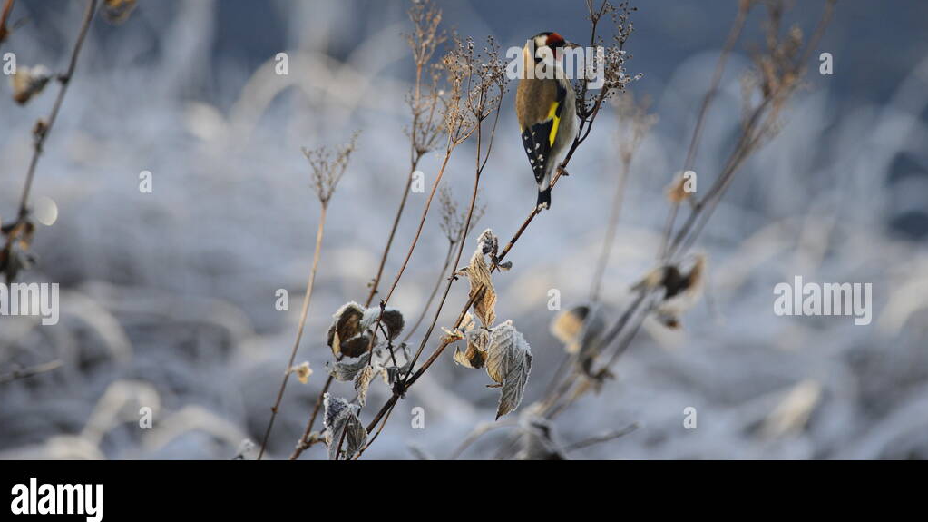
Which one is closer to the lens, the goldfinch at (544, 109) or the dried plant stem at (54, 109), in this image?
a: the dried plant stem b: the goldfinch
a: the dried plant stem

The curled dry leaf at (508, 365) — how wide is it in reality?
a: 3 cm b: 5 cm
a: 3 cm

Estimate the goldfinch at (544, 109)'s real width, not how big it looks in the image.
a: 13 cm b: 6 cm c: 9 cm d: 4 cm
d: 4 cm

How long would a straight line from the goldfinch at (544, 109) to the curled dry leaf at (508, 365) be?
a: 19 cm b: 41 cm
a: 19 cm

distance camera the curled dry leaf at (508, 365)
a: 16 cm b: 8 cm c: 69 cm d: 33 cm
c: 69 cm

